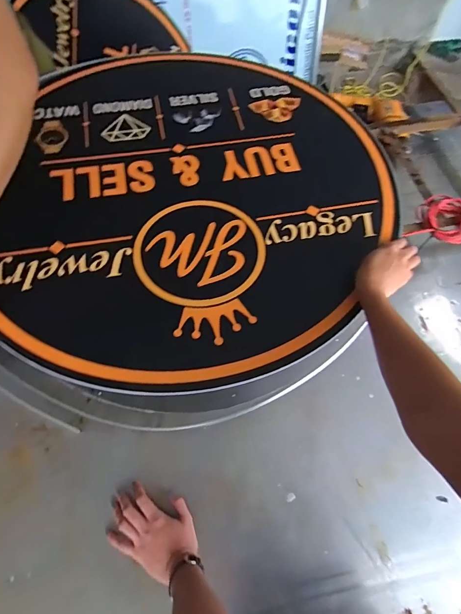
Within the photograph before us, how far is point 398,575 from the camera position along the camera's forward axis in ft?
1.716

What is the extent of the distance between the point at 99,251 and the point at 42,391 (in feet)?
0.931

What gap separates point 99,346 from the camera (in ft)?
1.770

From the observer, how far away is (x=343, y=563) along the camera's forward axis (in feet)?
1.739

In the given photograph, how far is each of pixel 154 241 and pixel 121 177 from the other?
0.185 metres

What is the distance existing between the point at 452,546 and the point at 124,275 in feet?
2.347

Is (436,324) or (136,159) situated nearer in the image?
(136,159)

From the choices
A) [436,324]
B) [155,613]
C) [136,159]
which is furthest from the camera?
[436,324]

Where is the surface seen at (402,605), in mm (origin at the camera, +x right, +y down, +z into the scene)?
(267, 466, 505)

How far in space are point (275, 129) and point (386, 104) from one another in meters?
0.457

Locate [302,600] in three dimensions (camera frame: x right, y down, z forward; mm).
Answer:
(112, 458, 506)

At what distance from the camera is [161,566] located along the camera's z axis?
0.496 metres

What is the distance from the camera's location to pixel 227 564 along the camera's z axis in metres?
0.521

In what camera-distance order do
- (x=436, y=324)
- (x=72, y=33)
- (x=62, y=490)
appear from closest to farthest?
(x=62, y=490), (x=436, y=324), (x=72, y=33)

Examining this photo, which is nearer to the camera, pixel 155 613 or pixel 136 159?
pixel 155 613

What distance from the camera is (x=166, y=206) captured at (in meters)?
0.677

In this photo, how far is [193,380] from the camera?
520 millimetres

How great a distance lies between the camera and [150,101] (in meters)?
0.828

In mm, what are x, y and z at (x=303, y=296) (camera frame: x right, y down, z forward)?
(158, -21, 733)

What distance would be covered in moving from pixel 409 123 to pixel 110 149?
2.948 ft

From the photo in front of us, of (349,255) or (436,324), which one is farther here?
(436,324)

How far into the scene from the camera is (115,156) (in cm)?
74.1

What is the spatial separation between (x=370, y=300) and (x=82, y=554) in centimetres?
61.3
